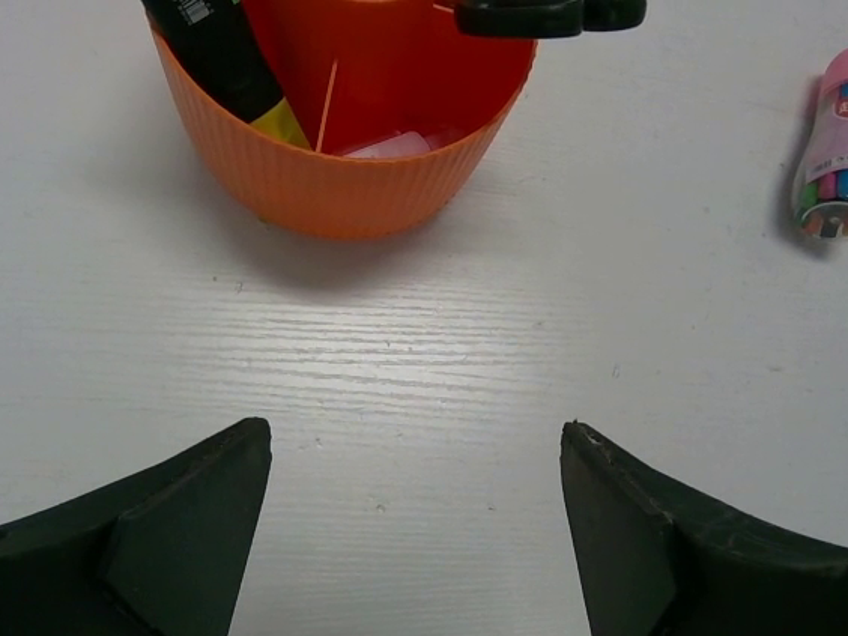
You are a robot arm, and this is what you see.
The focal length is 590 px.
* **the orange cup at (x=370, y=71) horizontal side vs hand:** left
